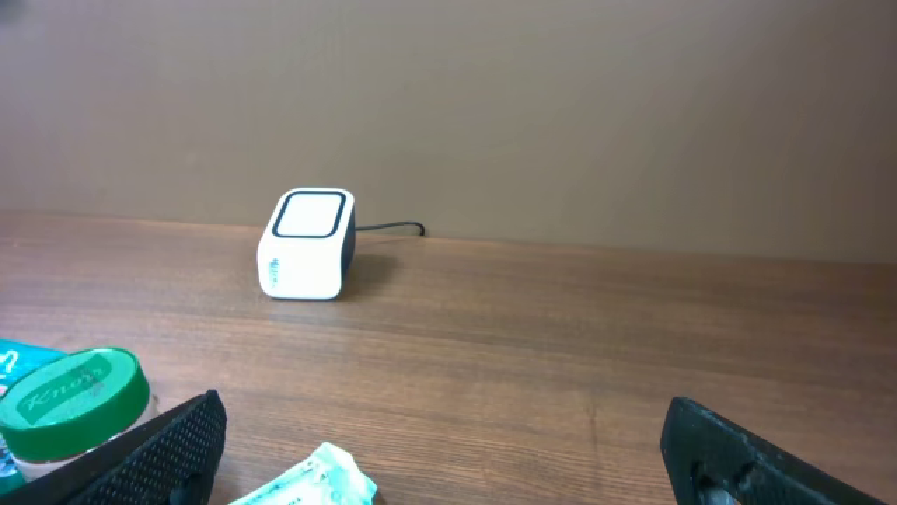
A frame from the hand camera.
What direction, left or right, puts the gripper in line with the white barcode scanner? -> Left.
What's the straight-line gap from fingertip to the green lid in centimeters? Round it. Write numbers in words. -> Twenty-five centimetres.
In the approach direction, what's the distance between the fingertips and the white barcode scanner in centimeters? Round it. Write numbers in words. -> Thirty-six centimetres.
